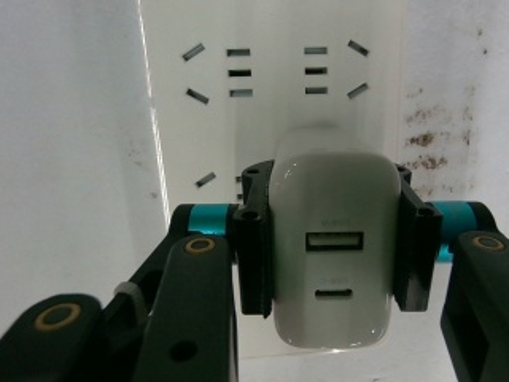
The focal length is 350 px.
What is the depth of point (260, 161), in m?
0.12
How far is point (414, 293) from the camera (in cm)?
8.0
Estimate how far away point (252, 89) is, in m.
0.12
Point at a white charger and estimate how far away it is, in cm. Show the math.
Position in the image: (334, 180)
Edges: (274, 237), (395, 237)
Span in pixels = 395 - 274 = 121 px
Physical span ~ 2.8 cm
Depth = focal length * physical span / span in pixels = 350 * 2.8 / 121 = 8.1 cm
